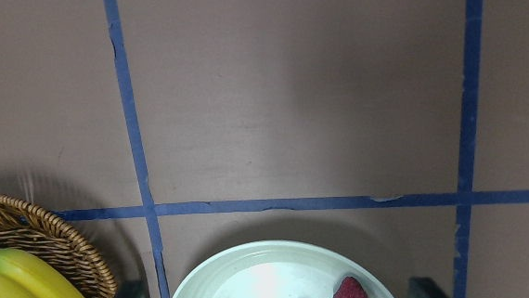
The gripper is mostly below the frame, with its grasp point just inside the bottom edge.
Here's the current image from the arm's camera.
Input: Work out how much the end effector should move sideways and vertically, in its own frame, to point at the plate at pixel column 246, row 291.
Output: 0.014 m left and 0.088 m down
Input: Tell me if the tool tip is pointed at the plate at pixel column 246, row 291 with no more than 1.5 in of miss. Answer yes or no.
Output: no
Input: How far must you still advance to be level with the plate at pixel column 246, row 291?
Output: 0.181 m
